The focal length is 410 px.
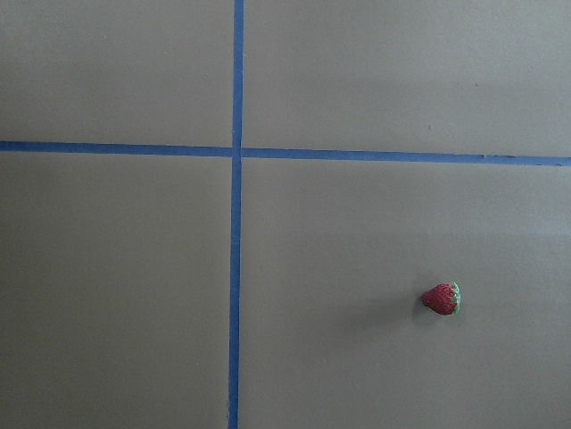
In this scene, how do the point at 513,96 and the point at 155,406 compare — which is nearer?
the point at 155,406

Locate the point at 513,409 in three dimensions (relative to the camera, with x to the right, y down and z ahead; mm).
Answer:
(243, 205, 441)

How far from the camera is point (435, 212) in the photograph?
44.4 cm

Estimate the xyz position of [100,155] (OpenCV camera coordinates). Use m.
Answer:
(-0.186, -0.061, 0.415)

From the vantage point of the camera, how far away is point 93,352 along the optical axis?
40.6 centimetres

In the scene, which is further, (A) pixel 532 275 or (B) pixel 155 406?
(A) pixel 532 275

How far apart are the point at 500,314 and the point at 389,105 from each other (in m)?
0.253

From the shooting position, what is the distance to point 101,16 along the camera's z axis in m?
0.421

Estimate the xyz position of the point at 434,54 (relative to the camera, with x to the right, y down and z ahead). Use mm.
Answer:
(161, -177, 451)

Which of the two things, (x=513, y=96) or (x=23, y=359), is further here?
(x=513, y=96)

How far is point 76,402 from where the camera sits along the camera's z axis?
403 mm

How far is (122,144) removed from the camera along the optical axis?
418 mm

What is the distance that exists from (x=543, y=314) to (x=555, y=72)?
268 mm

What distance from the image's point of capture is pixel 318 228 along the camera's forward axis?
0.432m

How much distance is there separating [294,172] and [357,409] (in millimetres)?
252

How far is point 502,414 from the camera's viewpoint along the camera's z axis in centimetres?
43.9

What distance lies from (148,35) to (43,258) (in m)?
0.247

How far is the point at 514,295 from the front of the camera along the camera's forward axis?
44.7cm

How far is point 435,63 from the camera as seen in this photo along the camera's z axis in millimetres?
451

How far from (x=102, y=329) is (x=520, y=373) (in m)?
0.437

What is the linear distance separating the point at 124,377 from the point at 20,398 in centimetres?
9.9
